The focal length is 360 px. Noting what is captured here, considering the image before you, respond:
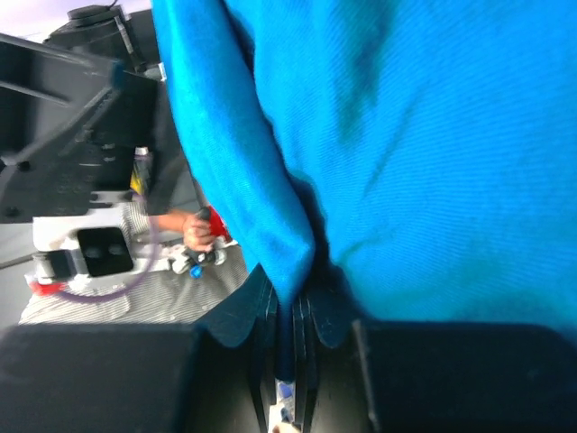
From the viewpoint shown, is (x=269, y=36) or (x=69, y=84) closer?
(x=269, y=36)

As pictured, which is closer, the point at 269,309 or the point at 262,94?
the point at 269,309

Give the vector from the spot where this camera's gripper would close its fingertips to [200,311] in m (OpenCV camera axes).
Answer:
(-0.247, 0.261, 0.879)

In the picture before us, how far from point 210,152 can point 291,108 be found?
0.115ft

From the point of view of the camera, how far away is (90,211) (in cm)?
25.2

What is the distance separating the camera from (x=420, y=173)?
0.078m

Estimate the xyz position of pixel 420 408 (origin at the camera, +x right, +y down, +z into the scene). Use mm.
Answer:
(11, 16, 28)

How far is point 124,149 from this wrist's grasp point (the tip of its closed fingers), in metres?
0.160

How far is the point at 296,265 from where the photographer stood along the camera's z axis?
11.0 centimetres

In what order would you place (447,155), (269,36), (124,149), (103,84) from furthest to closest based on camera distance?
(124,149)
(103,84)
(269,36)
(447,155)

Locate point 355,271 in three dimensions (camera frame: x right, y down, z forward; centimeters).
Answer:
(2.1, 1.7, 10.7)

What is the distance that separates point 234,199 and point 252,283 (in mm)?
33

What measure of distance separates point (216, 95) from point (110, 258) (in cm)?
20.1

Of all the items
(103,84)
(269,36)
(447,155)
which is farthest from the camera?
(103,84)

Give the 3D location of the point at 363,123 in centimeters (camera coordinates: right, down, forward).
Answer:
(1.9, -2.2, 8.6)

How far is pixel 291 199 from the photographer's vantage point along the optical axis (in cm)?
11.5

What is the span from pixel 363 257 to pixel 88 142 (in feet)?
0.628

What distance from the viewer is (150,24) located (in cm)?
43.1

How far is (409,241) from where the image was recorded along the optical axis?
0.283ft

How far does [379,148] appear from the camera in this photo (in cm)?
8.5

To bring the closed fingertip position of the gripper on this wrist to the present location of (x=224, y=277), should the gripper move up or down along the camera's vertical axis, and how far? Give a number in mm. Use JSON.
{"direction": "down", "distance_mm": 179}

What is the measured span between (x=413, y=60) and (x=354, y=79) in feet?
0.048

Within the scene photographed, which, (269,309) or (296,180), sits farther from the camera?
(296,180)

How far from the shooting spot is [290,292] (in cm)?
11.0

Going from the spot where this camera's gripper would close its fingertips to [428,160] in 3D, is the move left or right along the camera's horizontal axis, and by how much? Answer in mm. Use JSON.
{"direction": "right", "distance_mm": 33}

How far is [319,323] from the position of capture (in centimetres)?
7.8

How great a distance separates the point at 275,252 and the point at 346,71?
59 millimetres
